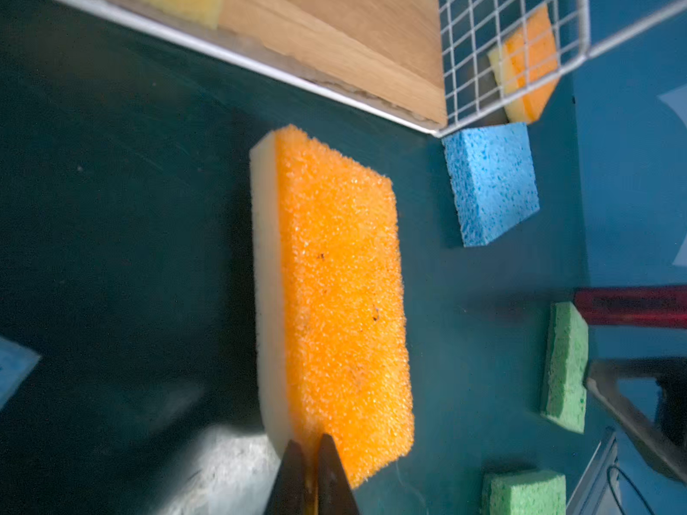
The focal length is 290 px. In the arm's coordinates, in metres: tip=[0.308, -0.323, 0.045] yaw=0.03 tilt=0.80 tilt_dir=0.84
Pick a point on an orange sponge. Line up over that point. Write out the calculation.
Orange sponge: pixel (333, 373)
Spot straight below the gripper: (258, 421)
Error right in the picture ≈ 0.006 m
Error up in the picture ≈ 0.025 m
Picture right, in the arm's axes = (cos(yaw), sin(yaw)) = (cos(0.03), sin(0.03)) = (1.000, 0.030)
Picture up, in the arm's axes = (-sin(yaw), cos(yaw)) = (-0.030, 1.000)
Move = error right × picture right + error up × picture up = 0.006 × (1.000, 0.030) + 0.025 × (-0.030, 1.000) = (0.005, 0.025) m
Goal = tip + move = (0.308, -0.323) + (0.005, 0.025) = (0.313, -0.298) m
Distance to move = √(0.005² + 0.025²) = 0.025 m
Lined up to begin with (within 0.02 m)? 0.025 ≥ 0.02, so no
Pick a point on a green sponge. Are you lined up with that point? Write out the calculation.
Green sponge: pixel (567, 353)
Spot straight below the gripper: (258, 421)
Error right in the picture ≈ 0.340 m
Error up in the picture ≈ 0.001 m
Picture right, in the arm's axes = (cos(yaw), sin(yaw)) = (cos(0.03), sin(0.03)) = (1.000, 0.030)
Picture up, in the arm's axes = (-sin(yaw), cos(yaw)) = (-0.030, 1.000)
Move = error right × picture right + error up × picture up = 0.340 × (1.000, 0.030) + 0.001 × (-0.030, 1.000) = (0.340, 0.011) m
Goal = tip + move = (0.308, -0.323) + (0.340, 0.011) = (0.648, -0.312) m
Distance to move = √(0.340² + 0.011²) = 0.340 m
Lined up (within 0.02 m)? 0.340 ≥ 0.02, so no
